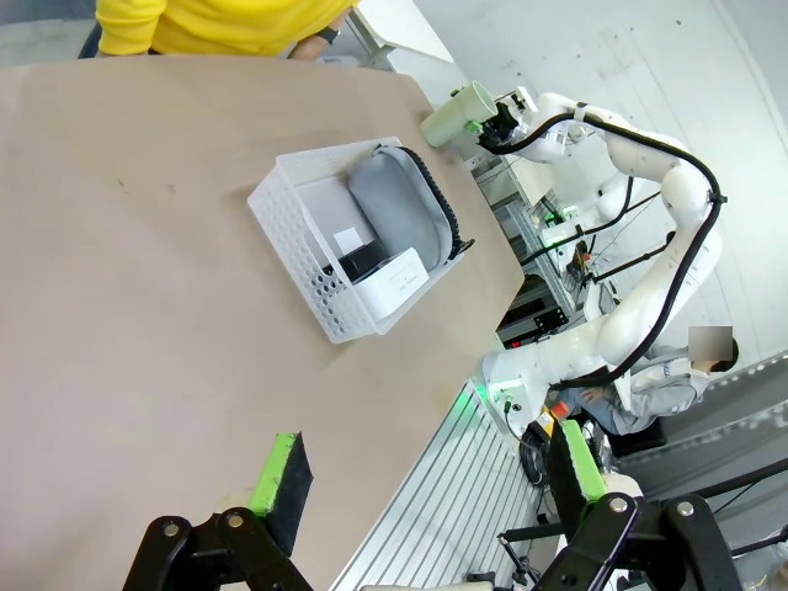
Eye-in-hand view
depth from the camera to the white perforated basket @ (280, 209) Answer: 17.8in, roughly.
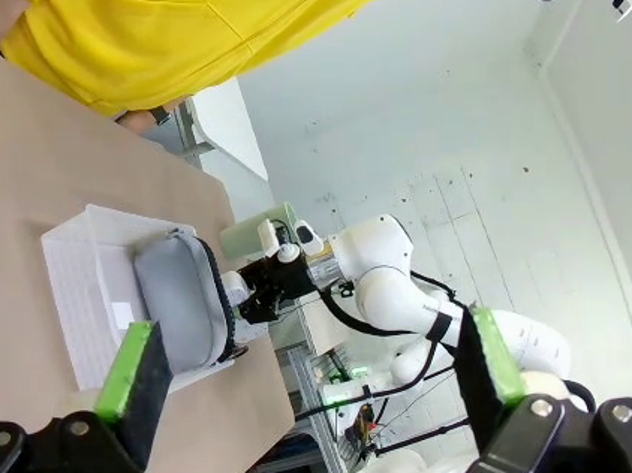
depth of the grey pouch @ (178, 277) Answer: 28.3in, roughly.
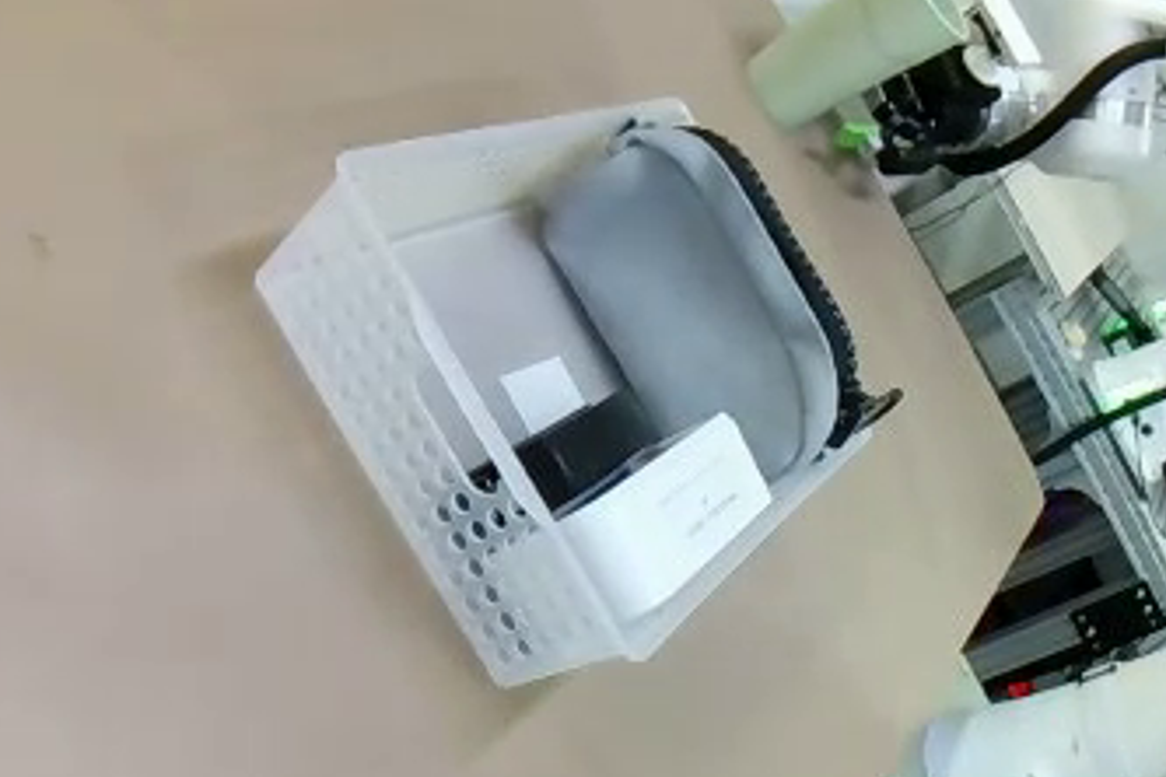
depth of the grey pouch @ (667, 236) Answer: 24.0in, roughly.
